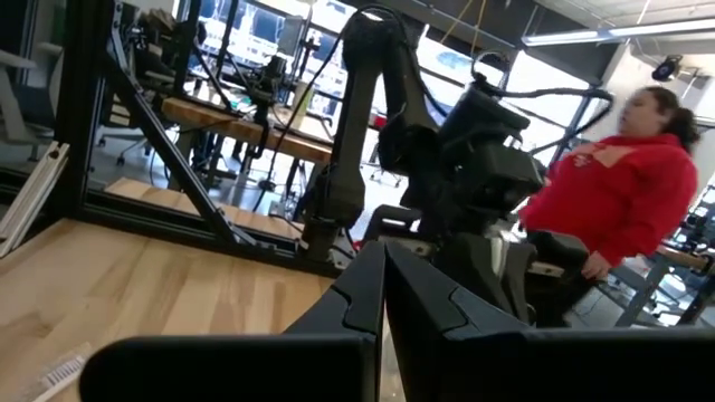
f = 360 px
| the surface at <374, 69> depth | 52.7 cm |
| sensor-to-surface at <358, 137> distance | 53.7 cm |
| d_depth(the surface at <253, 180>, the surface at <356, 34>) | 226.3 cm |
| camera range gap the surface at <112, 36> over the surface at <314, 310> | 36.8 cm |
